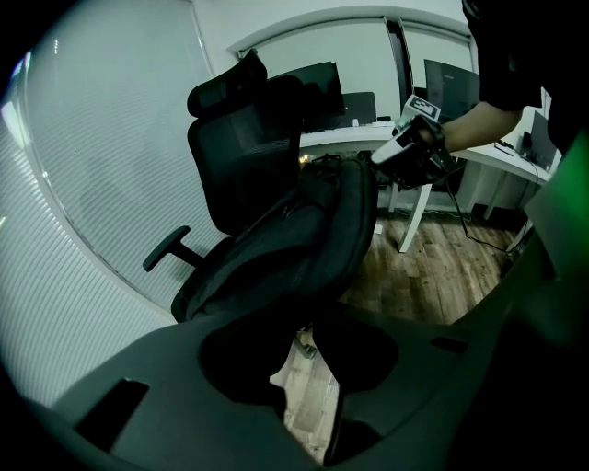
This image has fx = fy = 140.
I'd like to know which is nearer the camera: the spot at pixel column 389, row 195 or the spot at pixel column 271, row 143.
A. the spot at pixel column 389, row 195
B. the spot at pixel column 271, row 143
B
Tell me: the spot at pixel column 364, row 120 or the spot at pixel column 227, row 147, which is nearer the camera?
A. the spot at pixel column 227, row 147
B. the spot at pixel column 364, row 120
A
How far away from the viewer does the spot at pixel column 197, row 129 sit?
A. 10.5 in
B. 17.4 in
B
For this image, is the spot at pixel column 216, row 171 less than 44 in away from the camera?
A. Yes
B. No
A
Estimate how far the spot at pixel column 204, row 179 lies from the spot at pixel column 227, row 147 in the physical scene.
A. 4.1 in
B. 7.6 in
C. 1.2 in
D. 2.2 in
B
Please tell me the depth of the spot at pixel column 204, row 179 as seen from the camera.
A. 39.1 in
B. 6.1 in
C. 11.3 in
D. 21.1 in
D
